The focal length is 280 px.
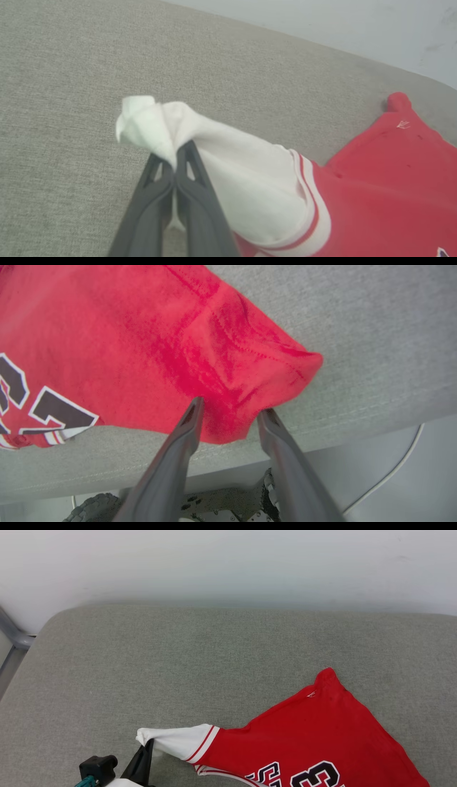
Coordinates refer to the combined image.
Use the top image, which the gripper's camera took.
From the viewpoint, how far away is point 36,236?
5.45 inches

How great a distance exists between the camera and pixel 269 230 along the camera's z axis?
0.414 feet

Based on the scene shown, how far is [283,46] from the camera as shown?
43.8cm

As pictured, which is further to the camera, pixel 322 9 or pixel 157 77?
pixel 322 9

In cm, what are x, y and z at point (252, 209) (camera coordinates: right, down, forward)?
(1.0, 3.5, 12.0)

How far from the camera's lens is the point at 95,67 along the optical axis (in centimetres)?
23.5

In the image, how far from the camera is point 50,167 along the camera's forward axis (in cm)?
16.2

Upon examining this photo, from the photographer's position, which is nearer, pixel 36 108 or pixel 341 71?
pixel 36 108

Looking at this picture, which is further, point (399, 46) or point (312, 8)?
point (399, 46)

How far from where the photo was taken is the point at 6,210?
0.139 meters

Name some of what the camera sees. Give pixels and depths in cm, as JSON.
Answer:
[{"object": "white sleeve", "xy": [242, 179], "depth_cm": 11.5}]

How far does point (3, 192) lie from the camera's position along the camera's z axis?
0.468 feet

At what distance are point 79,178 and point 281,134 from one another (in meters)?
0.178

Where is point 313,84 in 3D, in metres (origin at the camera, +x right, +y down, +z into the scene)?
(0.105, -0.056, 0.367)

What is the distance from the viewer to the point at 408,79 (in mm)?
551

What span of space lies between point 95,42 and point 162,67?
0.074m

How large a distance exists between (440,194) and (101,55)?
36.3cm

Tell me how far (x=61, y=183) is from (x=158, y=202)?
4.94 inches
